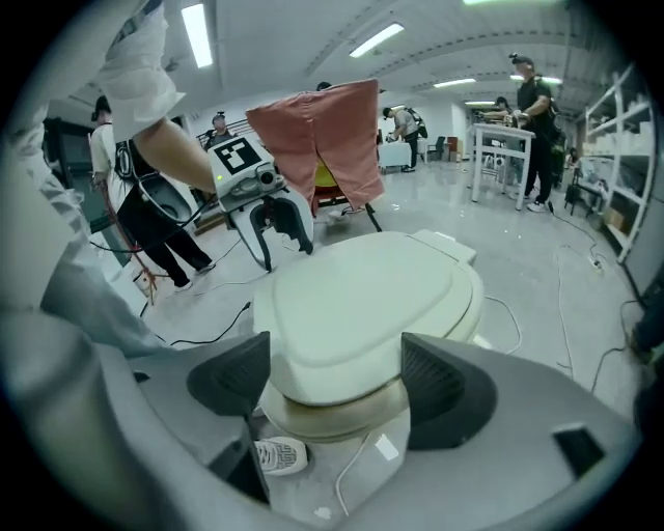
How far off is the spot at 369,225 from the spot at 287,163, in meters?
~0.747 meters.
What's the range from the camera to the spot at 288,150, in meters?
~0.663 meters.
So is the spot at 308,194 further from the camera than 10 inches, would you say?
Yes.
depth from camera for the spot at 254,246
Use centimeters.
~18.5 centimeters.
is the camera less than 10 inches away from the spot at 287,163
No.
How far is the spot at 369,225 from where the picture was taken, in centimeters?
~120.9 centimeters.
